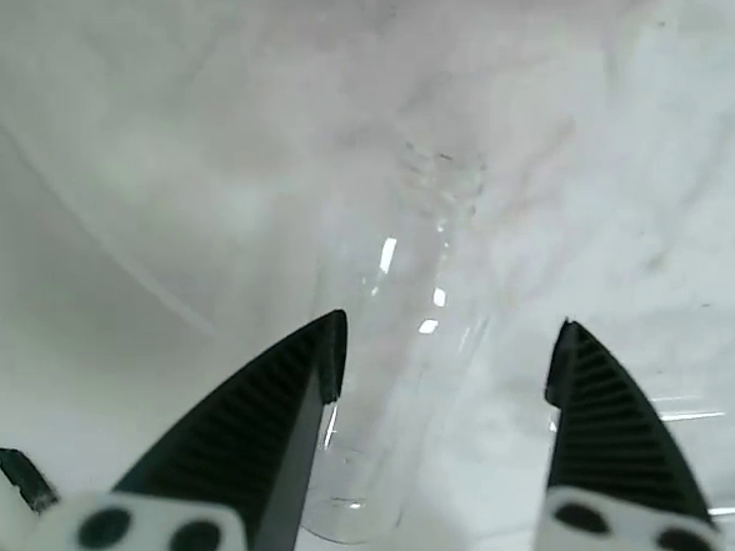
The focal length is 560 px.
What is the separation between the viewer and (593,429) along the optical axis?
0.094 meters

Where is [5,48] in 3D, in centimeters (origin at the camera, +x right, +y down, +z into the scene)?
(-8.3, -5.2, 13.2)

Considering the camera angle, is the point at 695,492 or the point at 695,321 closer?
the point at 695,492

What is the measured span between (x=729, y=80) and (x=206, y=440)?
13.4 cm

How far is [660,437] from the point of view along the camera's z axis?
9.2cm

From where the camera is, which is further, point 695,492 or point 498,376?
point 498,376

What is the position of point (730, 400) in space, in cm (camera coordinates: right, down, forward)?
(11.4, 3.9, 17.4)

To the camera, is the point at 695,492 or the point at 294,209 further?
the point at 294,209

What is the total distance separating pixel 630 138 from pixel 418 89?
5.3 cm

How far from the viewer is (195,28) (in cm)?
12.8

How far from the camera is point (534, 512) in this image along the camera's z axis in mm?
207

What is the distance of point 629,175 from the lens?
0.457 ft

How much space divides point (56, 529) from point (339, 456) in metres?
0.129

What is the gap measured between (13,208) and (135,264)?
0.033m

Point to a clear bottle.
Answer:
(389,386)

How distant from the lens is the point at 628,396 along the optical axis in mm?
102

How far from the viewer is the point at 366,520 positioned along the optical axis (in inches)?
8.38

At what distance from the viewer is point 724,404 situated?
17.5cm

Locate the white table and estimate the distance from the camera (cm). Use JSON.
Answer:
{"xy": [128, 286], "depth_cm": 16.4}
